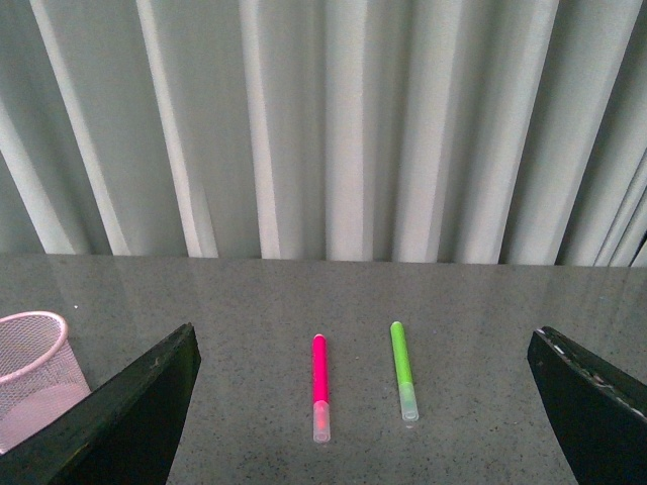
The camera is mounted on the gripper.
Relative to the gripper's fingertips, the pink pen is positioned 13 mm to the left, 261 mm down and 238 mm forward.
